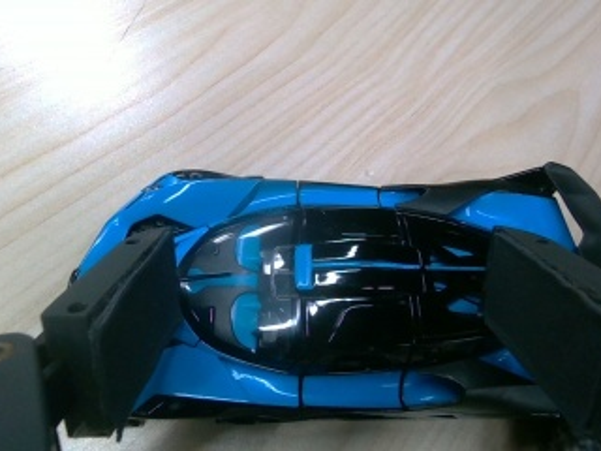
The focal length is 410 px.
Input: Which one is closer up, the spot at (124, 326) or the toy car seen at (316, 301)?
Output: The spot at (124, 326)
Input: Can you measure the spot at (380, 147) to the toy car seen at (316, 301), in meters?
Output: 0.087 m
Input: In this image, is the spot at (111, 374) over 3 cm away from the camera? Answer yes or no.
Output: Yes
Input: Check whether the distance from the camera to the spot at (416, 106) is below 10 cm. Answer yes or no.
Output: No
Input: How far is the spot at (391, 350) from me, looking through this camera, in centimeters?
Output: 9.5 cm
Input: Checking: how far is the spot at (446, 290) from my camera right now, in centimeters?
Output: 9.3 cm
